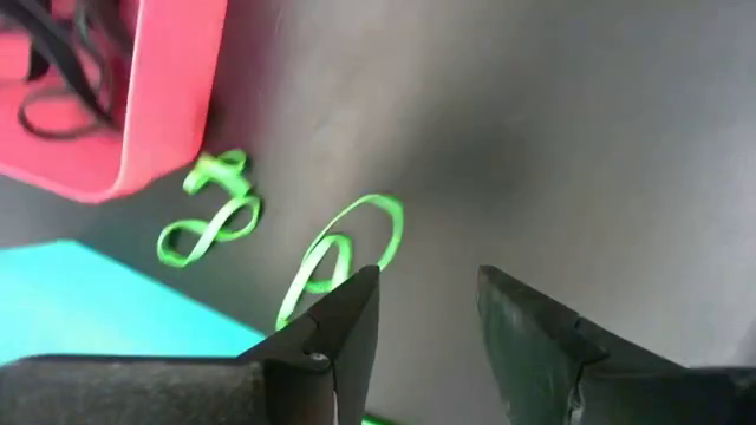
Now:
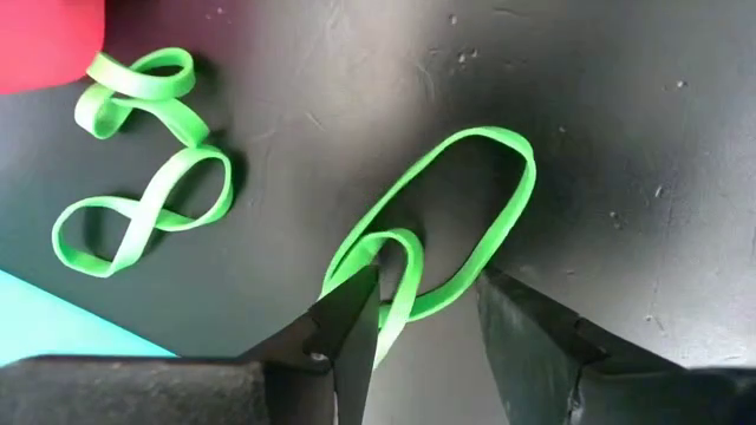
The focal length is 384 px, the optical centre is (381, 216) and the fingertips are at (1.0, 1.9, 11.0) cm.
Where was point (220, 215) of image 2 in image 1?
[249, 231]
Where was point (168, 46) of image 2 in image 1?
[234, 149]
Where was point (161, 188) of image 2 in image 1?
[220, 218]
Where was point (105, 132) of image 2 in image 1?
[194, 191]
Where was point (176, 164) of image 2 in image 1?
[229, 206]
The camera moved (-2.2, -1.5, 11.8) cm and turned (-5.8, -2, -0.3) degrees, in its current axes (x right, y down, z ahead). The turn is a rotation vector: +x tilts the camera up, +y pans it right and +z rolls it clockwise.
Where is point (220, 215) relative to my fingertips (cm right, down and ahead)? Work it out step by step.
Same point in image 1: (249, 231)
Lens distortion: small
With the camera's turn undone = (249, 231) rotated by (5.8, 2, 0.3) degrees = (264, 191)
Shift in x = 264 - 220 = 44 px
Pixels from centre = 264 - 381 = -117 px
Depth = (focal length * move right - pixels from centre * move ahead) / shift = (384 * (-2.2) - (-117) * 11.8) / 44 = (-844.8 - (-1380.6)) / 44 = 535.8 / 44 = 12.2 cm
Right of the camera = (x - centre x) * depth / focal length = (220 - 381) * 12.2 / 384 = -5.1 cm
Down from the camera = (y - centre y) * depth / focal length = (215 - 216) * 12.2 / 384 = 0.0 cm
Offset = (right, down, depth) - fingertips = (-5.1, 0.0, 12.2) - (1.0, 1.9, 11.0) = (-6.1, -1.9, 1.2) cm
Is that point where the fingertips would close? no
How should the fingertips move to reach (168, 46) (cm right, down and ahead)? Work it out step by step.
Same point in image 1: (234, 149)
Lens distortion: small
With the camera's turn undone = (234, 149) rotated by (5.8, 2, 0.3) degrees = (246, 108)
Shift in x = 246 - 168 = 78 px
Pixels from centre = 246 - 381 = -135 px
Depth = (focal length * move right - pixels from centre * move ahead) / shift = (384 * (-2.2) - (-135) * 11.8) / 78 = (-844.8 - (-1593)) / 78 = 748.2 / 78 = 9.6 cm
Right of the camera = (x - centre x) * depth / focal length = (168 - 381) * 9.6 / 384 = -5.3 cm
Down from the camera = (y - centre y) * depth / focal length = (46 - 216) * 9.6 / 384 = -4.2 cm
Offset = (right, down, depth) - fingertips = (-5.3, -4.2, 9.6) - (1.0, 1.9, 11.0) = (-6.3, -6.1, -1.4) cm
Is that point where the fingertips would close? no
